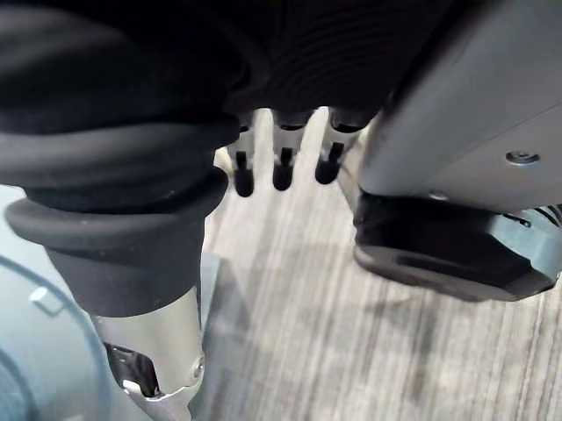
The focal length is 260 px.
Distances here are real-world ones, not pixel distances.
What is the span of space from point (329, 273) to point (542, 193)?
0.368 m

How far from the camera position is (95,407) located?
0.312 meters

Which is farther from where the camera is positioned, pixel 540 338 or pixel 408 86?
pixel 540 338

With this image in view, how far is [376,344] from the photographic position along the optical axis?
1.331ft

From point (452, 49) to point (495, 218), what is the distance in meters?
0.090

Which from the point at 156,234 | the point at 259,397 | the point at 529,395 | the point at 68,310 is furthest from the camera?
the point at 259,397

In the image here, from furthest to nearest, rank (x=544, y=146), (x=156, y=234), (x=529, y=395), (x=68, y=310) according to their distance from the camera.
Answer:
(x=529, y=395)
(x=68, y=310)
(x=544, y=146)
(x=156, y=234)

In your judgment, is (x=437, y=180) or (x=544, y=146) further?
(x=437, y=180)

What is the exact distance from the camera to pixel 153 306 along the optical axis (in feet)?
0.241

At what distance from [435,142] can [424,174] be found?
0.071ft

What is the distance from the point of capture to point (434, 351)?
37.7cm

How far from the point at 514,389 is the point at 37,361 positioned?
21.72 inches

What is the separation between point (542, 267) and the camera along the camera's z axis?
123mm

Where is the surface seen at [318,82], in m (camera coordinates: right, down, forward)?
(0.011, -0.034, 0.066)

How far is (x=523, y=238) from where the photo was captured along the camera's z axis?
121 millimetres

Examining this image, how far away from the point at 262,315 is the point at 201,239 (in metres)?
0.438

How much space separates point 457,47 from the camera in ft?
0.223

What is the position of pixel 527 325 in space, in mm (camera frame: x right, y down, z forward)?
(332, 139, 343)

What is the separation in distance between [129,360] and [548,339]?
18.88 inches

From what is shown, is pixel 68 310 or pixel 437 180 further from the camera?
pixel 68 310

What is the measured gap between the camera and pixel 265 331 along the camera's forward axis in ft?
1.561

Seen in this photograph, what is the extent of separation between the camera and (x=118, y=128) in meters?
0.043

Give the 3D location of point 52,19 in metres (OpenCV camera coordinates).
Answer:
(-0.027, -0.025, 0.032)
